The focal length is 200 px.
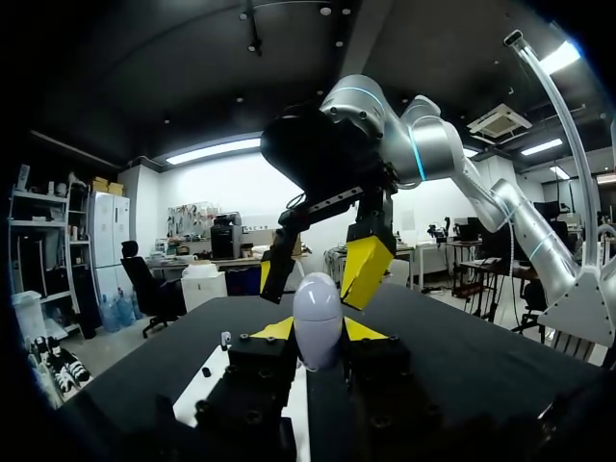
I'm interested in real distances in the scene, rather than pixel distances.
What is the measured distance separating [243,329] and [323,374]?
0.236 metres

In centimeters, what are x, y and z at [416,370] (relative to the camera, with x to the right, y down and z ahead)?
(12.8, 17.4, 21.5)

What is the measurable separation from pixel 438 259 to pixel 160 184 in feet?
18.030

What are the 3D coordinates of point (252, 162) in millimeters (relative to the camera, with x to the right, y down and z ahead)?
(-1166, -1348, 3085)

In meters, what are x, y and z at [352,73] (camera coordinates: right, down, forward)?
(0.374, -2.071, 1.831)

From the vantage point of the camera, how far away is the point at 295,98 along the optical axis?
8.677 ft

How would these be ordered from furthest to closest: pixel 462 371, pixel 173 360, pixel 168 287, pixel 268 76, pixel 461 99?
pixel 461 99 > pixel 268 76 > pixel 168 287 > pixel 173 360 > pixel 462 371

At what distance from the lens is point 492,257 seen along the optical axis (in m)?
0.825

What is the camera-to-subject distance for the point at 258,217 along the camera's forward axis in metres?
3.057

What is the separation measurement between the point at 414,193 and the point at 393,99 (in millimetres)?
1708

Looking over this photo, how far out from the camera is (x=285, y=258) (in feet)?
0.625

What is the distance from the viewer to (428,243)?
108.25 inches

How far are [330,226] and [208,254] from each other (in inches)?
78.63

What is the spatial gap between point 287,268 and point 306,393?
0.155 m

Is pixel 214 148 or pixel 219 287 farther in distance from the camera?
pixel 214 148

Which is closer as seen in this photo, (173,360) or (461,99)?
(173,360)

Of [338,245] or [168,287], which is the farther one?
[338,245]

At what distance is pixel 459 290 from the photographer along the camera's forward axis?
90.85 inches

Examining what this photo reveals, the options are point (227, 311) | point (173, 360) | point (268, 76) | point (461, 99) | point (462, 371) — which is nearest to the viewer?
point (462, 371)

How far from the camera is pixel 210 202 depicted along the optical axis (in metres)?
3.017

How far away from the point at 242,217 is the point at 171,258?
4.416 feet

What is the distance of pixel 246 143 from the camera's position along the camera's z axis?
264.3 cm

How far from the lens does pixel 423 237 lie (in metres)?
3.217
